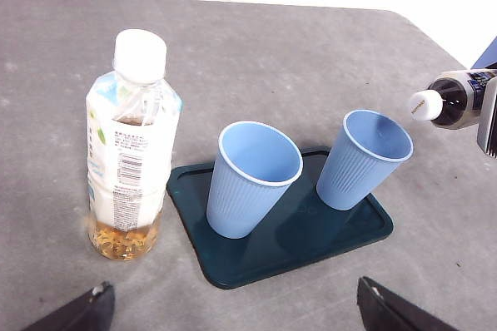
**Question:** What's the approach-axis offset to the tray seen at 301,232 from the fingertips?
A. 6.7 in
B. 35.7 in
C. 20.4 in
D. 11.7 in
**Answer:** D

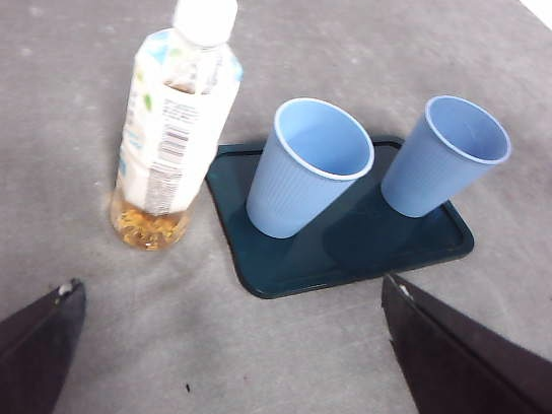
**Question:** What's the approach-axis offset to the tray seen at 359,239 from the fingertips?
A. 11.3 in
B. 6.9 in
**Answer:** A

